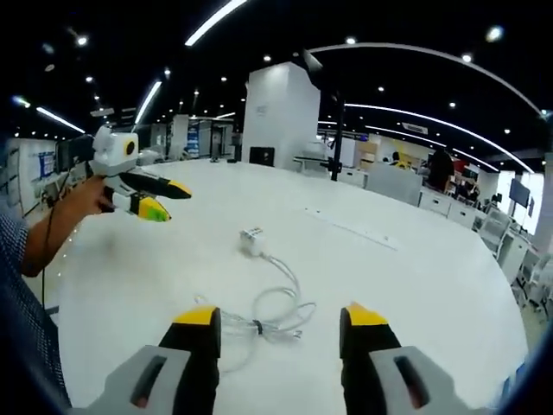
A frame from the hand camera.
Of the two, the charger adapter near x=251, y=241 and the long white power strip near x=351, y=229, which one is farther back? the long white power strip
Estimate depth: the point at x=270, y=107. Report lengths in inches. 102.7 inches
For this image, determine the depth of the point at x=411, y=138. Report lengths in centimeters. 397.7 centimeters
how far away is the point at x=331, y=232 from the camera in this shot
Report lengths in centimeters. 39.2 centimeters
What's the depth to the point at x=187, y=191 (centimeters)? 29.0 centimeters
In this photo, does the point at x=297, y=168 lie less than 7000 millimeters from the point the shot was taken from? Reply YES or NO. YES
